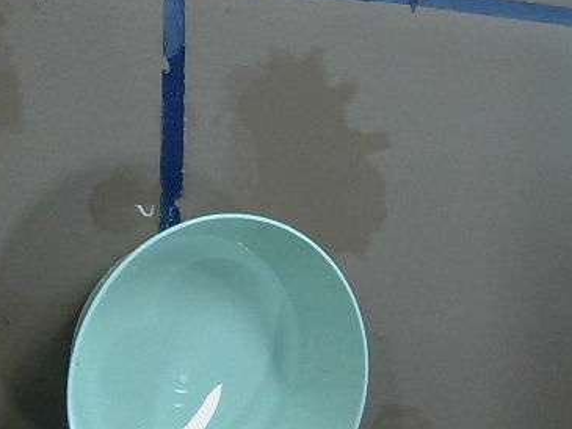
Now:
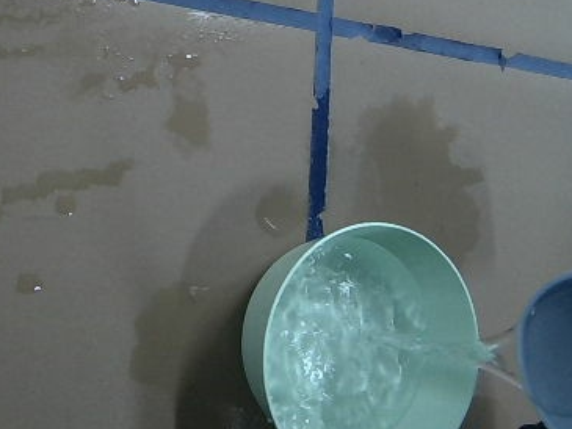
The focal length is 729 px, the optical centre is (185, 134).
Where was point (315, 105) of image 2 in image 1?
[166, 67]
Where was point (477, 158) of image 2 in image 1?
[382, 121]
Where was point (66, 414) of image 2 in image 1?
out of view
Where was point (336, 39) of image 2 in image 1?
out of view
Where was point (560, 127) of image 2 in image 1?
[489, 77]
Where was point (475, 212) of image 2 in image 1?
[381, 186]
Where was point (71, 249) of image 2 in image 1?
out of view
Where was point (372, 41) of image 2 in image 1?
out of view
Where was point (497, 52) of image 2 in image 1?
out of view
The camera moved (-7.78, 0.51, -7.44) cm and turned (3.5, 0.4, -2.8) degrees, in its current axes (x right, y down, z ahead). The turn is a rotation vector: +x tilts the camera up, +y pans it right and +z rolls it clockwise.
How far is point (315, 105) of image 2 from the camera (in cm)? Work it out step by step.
In image 1: (166, 67)
Lens distortion: small
Corrected for the turn = (166, 67) rotated by (-3.5, -0.4, 2.8) degrees = (163, 111)
Shift in x = 163 - 315 = -152 px
Pixels from centre = 163 - 185 = -22 px
Depth = (focal length * move right - pixels from centre * move ahead) / shift = (729 * (-7.78) - (-22) * (-7.44)) / (-152) = (-5671.62 - 163.68) / (-152) = -5835.3 / (-152) = 38.4 cm
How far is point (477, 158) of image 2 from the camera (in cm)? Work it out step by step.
In image 1: (382, 121)
Lens distortion: small
Corrected for the turn = (382, 121) rotated by (-3.5, -0.4, 2.8) degrees = (376, 175)
Shift in x = 376 - 477 = -101 px
Pixels from centre = 376 - 185 = 191 px
Depth = (focal length * move right - pixels from centre * move ahead) / shift = (729 * (-7.78) - 191 * (-7.44)) / (-101) = (-5671.62 - (-1421.04)) / (-101) = -4250.58 / (-101) = 42.1 cm
